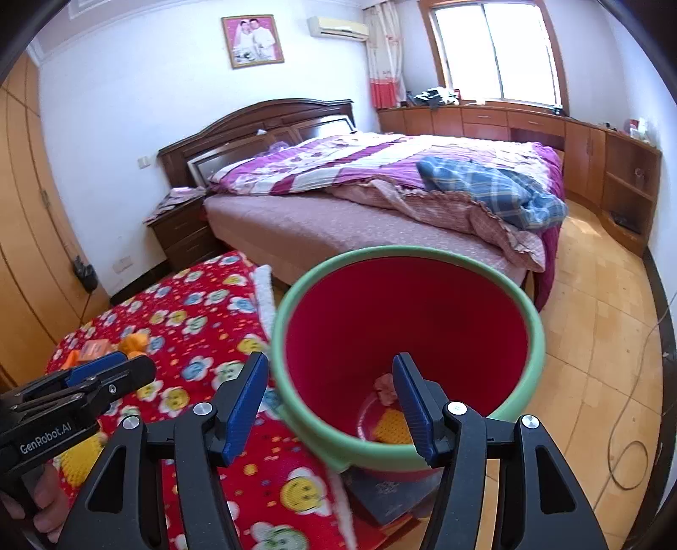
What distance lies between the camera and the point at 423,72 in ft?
7.42

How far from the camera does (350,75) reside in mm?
2325

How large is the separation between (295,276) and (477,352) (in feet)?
2.53

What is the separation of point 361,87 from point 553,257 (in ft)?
10.20

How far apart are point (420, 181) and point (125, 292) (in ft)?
7.37

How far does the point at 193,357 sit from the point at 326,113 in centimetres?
283.8

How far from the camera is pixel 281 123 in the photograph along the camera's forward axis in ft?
6.81

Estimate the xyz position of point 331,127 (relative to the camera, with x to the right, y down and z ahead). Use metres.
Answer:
(-0.008, -1.706, 2.391)

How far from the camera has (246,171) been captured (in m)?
1.59

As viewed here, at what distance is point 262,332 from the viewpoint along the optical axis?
29.0 cm

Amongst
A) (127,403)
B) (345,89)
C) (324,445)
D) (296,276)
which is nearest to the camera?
(324,445)

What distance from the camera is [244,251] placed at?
53.45 inches

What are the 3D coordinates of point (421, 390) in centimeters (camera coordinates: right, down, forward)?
(3.2, 3.6, 8.5)

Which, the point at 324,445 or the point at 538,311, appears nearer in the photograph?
the point at 324,445

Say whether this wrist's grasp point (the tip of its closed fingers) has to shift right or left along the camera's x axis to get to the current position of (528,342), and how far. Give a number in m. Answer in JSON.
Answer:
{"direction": "right", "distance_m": 0.157}

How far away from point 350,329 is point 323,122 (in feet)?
8.76

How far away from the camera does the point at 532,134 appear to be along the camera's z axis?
1.59 meters

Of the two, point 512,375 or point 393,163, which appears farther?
point 393,163

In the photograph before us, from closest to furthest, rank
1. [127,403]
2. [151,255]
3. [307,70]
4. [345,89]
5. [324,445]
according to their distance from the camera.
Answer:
[324,445]
[127,403]
[151,255]
[307,70]
[345,89]

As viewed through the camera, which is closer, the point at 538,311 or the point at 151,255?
the point at 538,311

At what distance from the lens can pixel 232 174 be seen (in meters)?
1.56

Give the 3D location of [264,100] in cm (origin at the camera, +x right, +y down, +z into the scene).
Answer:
(-63.1, -174.7, 189.2)

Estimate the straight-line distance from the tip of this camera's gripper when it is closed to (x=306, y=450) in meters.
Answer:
0.10

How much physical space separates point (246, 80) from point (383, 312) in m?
2.49

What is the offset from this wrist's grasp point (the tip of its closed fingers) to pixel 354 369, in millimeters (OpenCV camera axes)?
(32, 83, 250)

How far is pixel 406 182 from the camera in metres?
0.67

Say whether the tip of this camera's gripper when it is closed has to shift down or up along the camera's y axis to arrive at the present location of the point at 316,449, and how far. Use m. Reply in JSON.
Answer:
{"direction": "down", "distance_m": 0.078}
